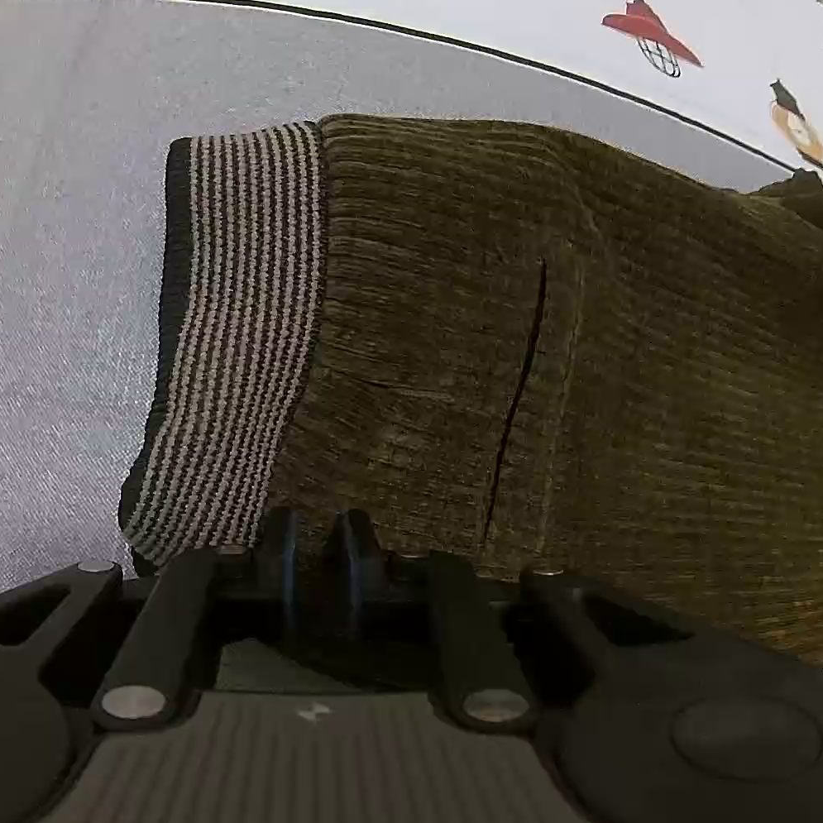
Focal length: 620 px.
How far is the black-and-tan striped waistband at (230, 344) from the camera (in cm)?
16.5
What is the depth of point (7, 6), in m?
0.234
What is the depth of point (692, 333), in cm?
19.6
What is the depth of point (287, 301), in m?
0.160
